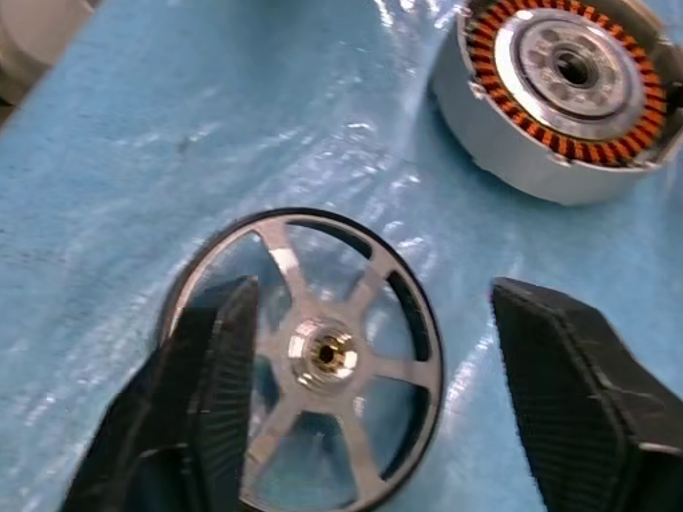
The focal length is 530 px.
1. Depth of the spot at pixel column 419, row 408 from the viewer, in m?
about 0.152m
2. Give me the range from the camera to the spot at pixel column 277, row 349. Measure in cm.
about 13.5cm
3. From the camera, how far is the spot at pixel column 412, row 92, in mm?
about 213mm
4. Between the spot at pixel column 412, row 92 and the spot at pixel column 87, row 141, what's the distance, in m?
about 0.123m
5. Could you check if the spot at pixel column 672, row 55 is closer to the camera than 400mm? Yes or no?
yes
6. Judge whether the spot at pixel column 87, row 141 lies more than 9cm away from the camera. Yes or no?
yes
